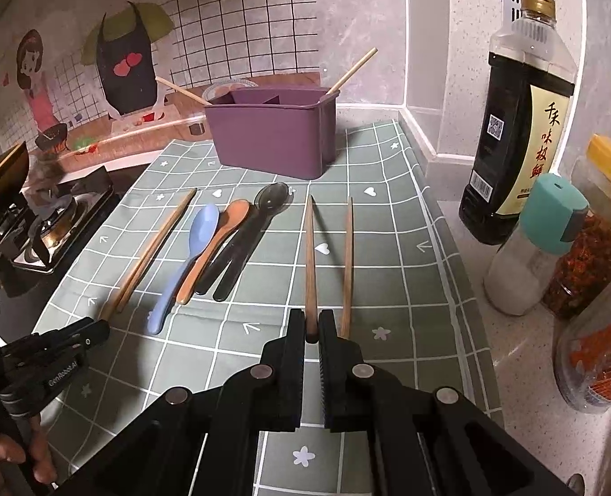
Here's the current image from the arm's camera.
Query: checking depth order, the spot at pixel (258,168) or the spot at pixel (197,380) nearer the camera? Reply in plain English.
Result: Comparing the spot at pixel (258,168) with the spot at pixel (197,380), the nearer to the camera is the spot at pixel (197,380).
